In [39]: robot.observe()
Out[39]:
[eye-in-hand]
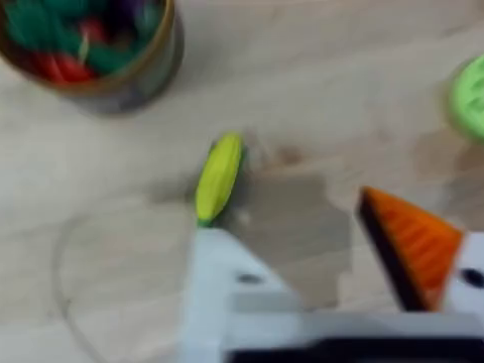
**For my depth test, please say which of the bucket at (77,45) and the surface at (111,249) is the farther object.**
The surface at (111,249)

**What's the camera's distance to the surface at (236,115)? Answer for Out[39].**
About 36.5 centimetres

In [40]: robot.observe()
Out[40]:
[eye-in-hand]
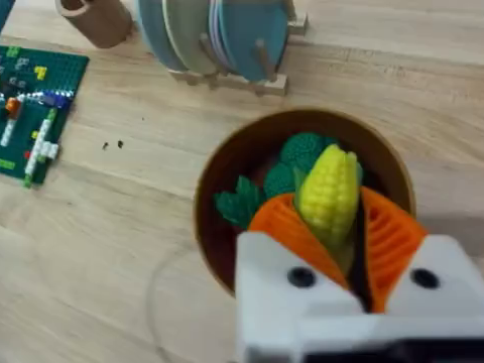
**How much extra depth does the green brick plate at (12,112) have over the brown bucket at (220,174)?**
About 16.6 centimetres

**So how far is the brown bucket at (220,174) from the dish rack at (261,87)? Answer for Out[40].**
About 13.3 centimetres

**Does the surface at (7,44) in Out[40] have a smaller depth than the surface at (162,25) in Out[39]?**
No

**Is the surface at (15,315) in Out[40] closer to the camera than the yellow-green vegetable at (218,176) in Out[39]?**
No

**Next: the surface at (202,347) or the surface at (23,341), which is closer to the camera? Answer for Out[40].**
The surface at (202,347)

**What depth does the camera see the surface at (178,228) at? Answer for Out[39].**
About 35.8 centimetres

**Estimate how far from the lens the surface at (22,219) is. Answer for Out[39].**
About 35.3 centimetres

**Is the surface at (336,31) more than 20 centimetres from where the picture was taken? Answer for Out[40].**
Yes

